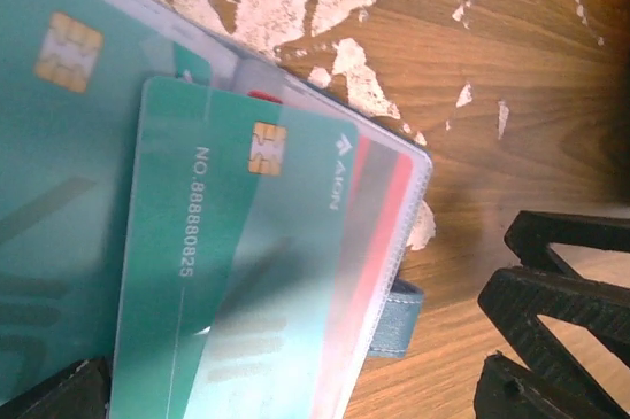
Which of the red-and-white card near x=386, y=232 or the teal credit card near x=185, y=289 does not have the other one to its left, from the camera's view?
the teal credit card

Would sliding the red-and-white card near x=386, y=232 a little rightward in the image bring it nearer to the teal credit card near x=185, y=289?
no

